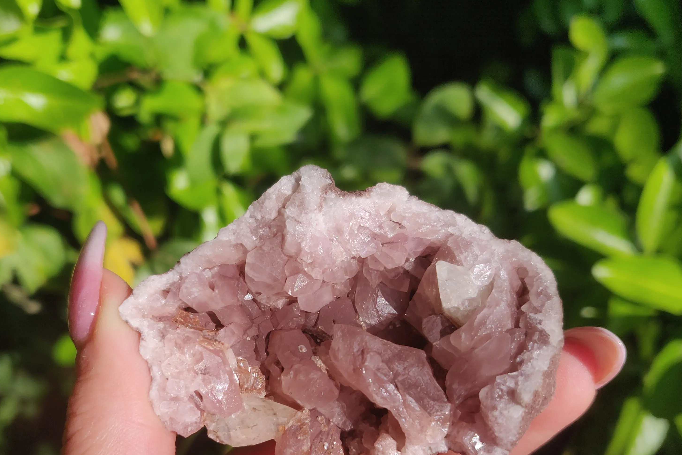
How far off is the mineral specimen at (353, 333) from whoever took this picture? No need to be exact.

15 cm, roughly.

